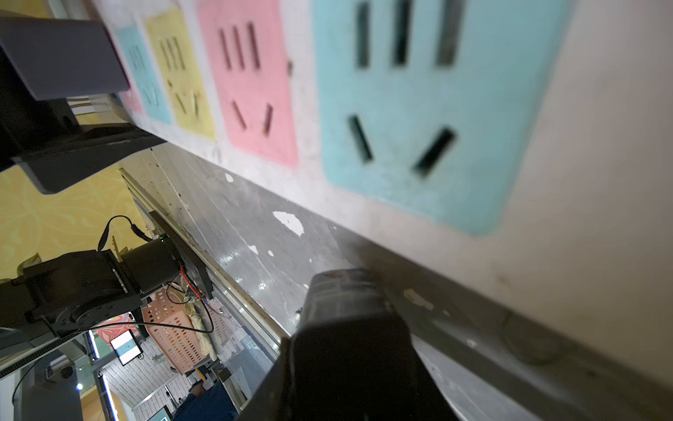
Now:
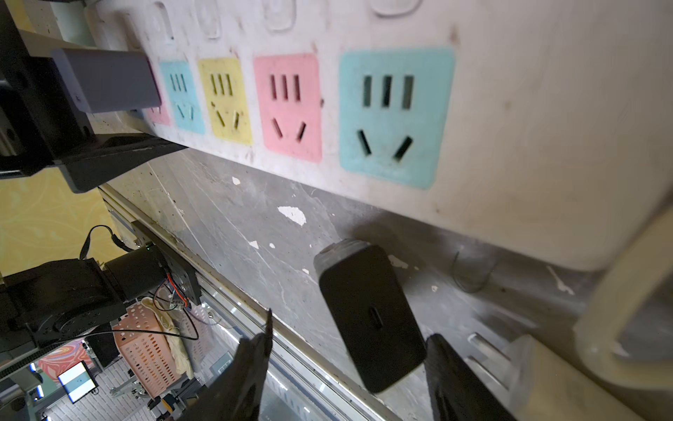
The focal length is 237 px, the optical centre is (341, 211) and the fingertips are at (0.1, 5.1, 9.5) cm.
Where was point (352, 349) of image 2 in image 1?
out of view
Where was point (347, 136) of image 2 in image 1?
[332, 127]
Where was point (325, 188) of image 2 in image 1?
[307, 207]
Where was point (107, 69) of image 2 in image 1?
[45, 44]
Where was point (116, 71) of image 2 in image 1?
[58, 47]
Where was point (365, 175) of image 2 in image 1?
[364, 195]
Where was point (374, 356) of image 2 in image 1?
out of view
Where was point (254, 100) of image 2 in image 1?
[208, 73]
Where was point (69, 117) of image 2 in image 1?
[43, 106]
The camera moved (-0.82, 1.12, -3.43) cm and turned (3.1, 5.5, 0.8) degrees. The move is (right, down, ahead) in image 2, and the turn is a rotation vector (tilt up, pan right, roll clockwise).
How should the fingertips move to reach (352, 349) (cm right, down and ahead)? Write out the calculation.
Match in image 1: out of view, so can't triangulate
Estimated depth ≈ 8.9 cm
Right of the camera ≈ 0.4 cm
Down from the camera ≈ 4.8 cm
Offset = (right, down, depth) - fingertips = (0.4, 4.8, 8.9) - (0.1, 5.1, 9.5) = (0.3, -0.3, -0.6) cm
Between the fingers? yes
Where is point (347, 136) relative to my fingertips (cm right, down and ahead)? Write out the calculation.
Match in image 1: (332, 127)
Lens distortion: small
Without the rotation = (332, 127) rotated by (-3.1, -5.5, -0.8) degrees = (308, 141)
Disparity in x = 308 - 347 = -39 px
Pixels from centre = 308 - 341 = -33 px
Depth = (focal length · move right - pixels from centre · move ahead) / disparity = (237 · (-0.82) - (-33) · (-3.43)) / (-39) = (-194.34 - 113.19) / (-39) = -307.53 / (-39) = 7.9 cm
Right of the camera ≈ 0.2 cm
Down from the camera ≈ -2.3 cm
Offset = (right, down, depth) - fingertips = (0.2, -2.3, 7.9) - (0.1, 5.1, 9.5) = (0.1, -7.4, -1.6) cm
Between the fingers? no
